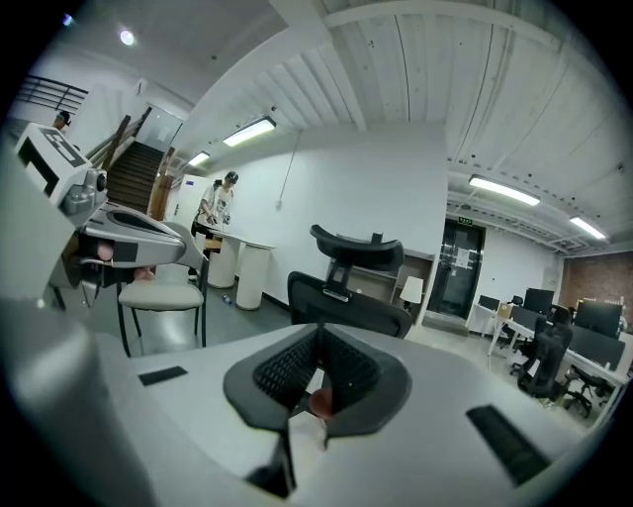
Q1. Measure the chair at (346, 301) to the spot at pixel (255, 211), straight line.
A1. My estimate is 2.17 m.

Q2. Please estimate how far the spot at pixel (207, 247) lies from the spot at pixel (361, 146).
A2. It's about 2.31 m.

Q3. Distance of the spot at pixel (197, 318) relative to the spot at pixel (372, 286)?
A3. Roughly 1.46 m in a straight line.

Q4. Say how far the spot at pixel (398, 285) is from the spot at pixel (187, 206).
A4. Estimated: 4.96 m.

